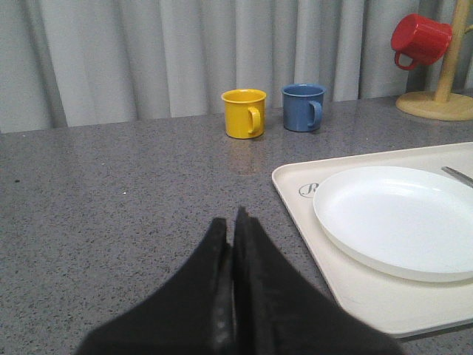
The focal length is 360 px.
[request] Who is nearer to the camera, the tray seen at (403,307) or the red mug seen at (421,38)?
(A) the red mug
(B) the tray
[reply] B
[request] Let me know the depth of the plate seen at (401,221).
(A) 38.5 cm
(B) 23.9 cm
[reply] A
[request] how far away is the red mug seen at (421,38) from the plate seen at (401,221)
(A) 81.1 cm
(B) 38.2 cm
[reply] B
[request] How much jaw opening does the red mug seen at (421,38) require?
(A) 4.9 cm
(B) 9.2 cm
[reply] B
